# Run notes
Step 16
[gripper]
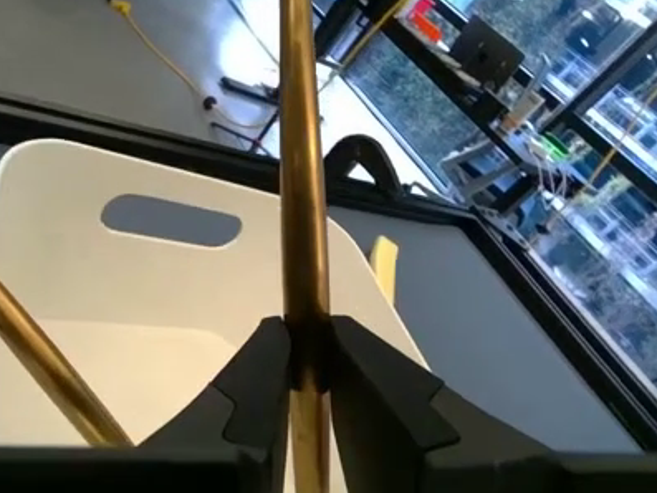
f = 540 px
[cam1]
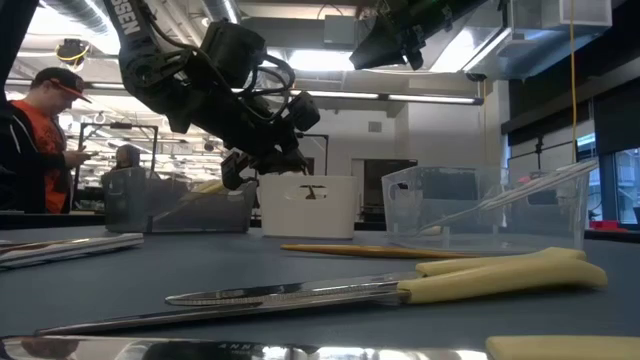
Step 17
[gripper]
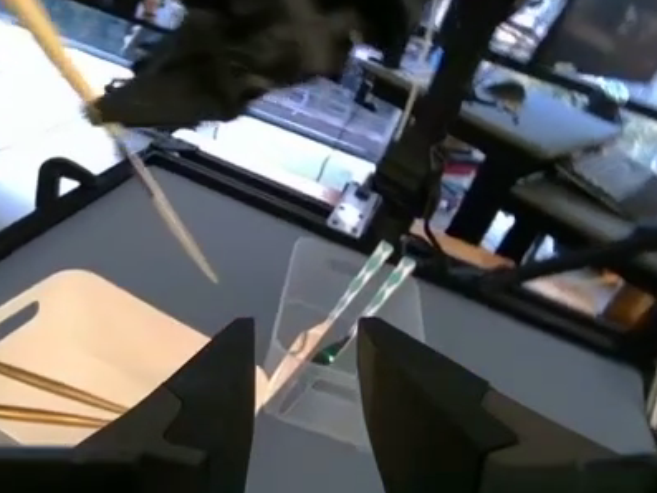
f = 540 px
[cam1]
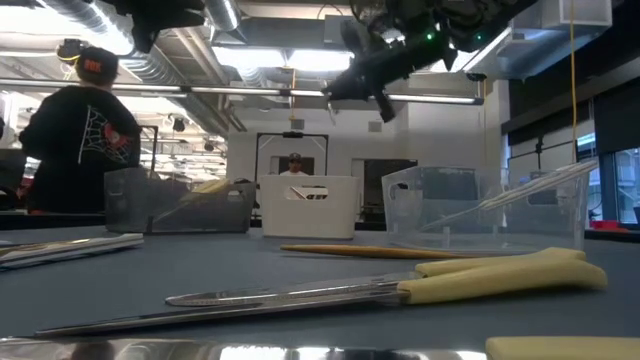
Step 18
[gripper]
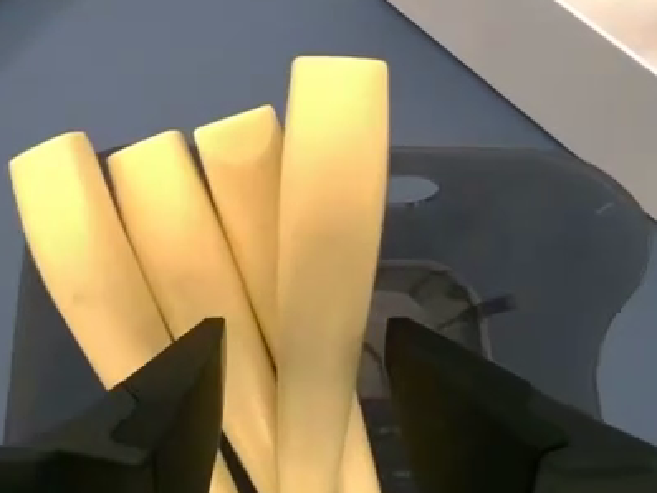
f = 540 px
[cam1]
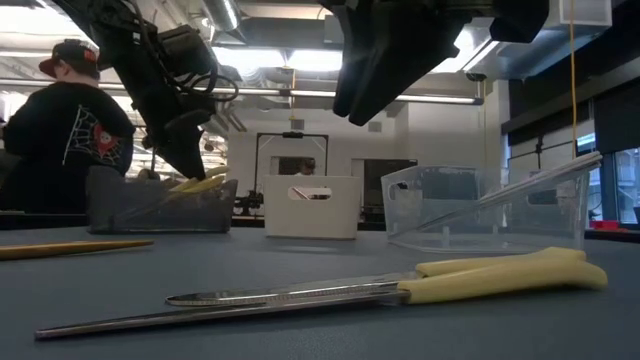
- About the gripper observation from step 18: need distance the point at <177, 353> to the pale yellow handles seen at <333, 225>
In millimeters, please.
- 38 millimeters
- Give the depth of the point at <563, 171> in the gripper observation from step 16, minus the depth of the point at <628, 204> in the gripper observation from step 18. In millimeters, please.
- 1803 millimeters
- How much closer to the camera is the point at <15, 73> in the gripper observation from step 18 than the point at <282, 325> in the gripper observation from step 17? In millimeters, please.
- 373 millimeters
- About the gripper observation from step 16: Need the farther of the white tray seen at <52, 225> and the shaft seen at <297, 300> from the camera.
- the white tray
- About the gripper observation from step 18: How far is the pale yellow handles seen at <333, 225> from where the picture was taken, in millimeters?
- 103 millimeters
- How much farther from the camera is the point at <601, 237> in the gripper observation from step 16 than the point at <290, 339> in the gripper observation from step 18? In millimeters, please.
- 3062 millimeters
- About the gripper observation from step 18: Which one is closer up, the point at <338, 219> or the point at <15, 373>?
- the point at <338, 219>
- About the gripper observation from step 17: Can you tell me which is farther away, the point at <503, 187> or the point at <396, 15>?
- the point at <503, 187>
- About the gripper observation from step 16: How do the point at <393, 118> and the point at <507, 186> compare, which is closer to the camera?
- the point at <507, 186>
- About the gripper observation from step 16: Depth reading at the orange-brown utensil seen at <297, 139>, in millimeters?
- 99 millimeters
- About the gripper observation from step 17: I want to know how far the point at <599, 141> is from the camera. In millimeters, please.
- 1331 millimeters
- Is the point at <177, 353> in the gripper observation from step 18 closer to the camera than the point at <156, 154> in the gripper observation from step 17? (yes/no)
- yes
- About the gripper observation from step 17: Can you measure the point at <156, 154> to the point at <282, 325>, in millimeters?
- 364 millimeters
